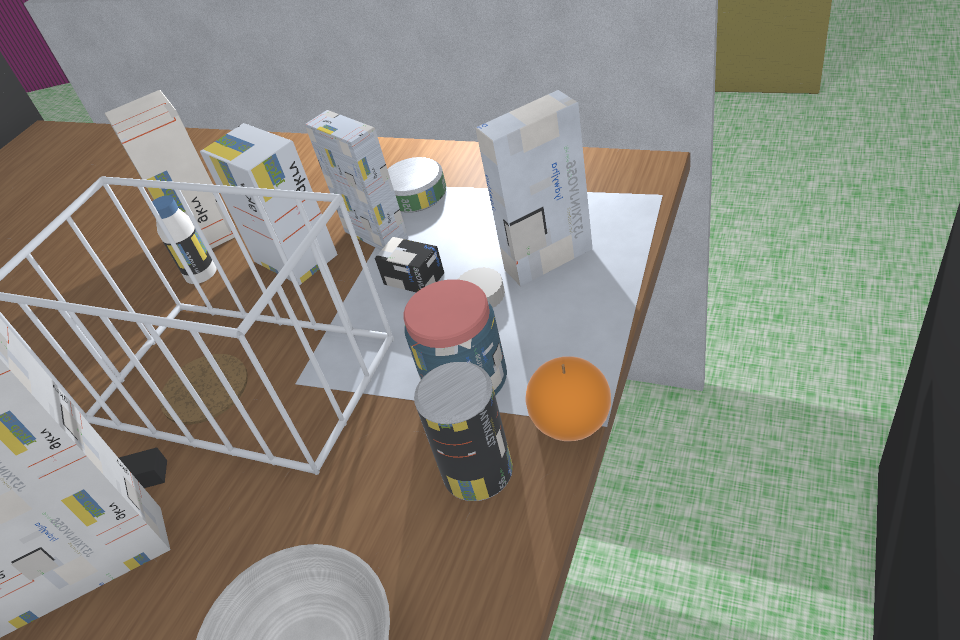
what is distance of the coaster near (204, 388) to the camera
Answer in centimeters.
approximately 86.9 cm

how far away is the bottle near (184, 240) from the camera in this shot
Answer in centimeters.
approximately 97.1 cm

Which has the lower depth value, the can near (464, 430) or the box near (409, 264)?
the can

